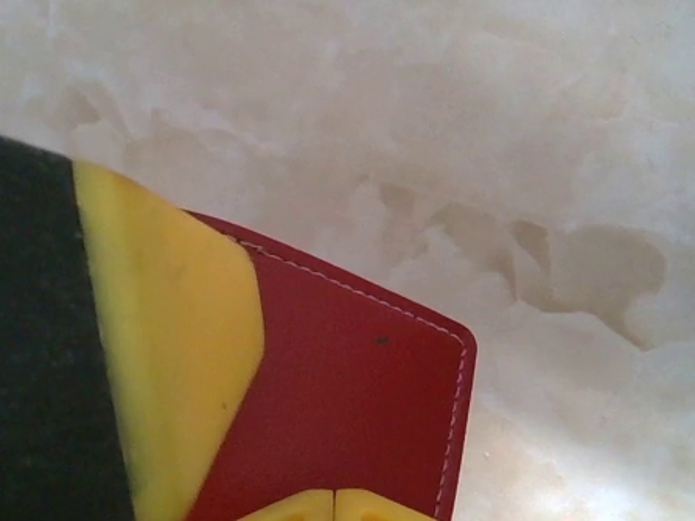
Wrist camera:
### The surface at column 122, row 157 farther than the surface at column 419, row 461 by in millimeters? Answer in a sentence.
The surface at column 122, row 157 sits 59 mm further back.

### How far does the camera sit from the surface at column 174, row 101 in millimeters? Tell me briefly.
About 176 mm from the camera.

### Find the distance between the surface at column 591, row 227 and the camera. I need it in millimeters. Tell me briefly.
Maybe 160 mm.

### How far does the surface at column 639, row 380 lie from the point of view of this shot in millimeters? Tell me briefly.
Maybe 156 mm.

### What depth would a depth sensor at the camera report for the surface at column 473, row 328 in millimeters? Tell me briefly.
Approximately 162 mm.

